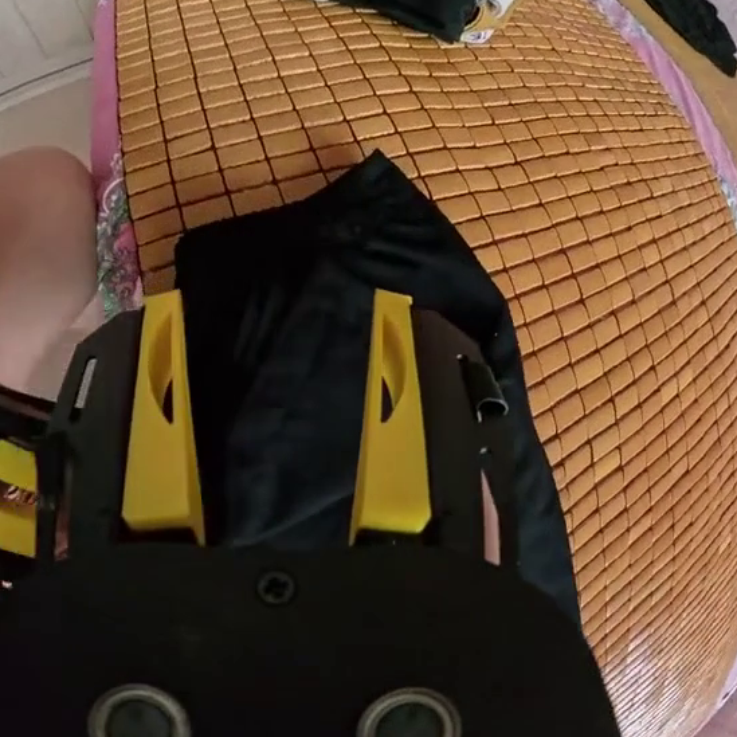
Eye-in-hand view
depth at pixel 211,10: 31.5 cm
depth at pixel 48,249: 24.6 cm
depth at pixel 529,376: 35.5 cm
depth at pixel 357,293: 26.8 cm
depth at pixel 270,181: 31.0 cm
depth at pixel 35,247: 23.4 cm
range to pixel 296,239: 25.8 cm
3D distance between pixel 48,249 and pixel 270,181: 22.3 cm
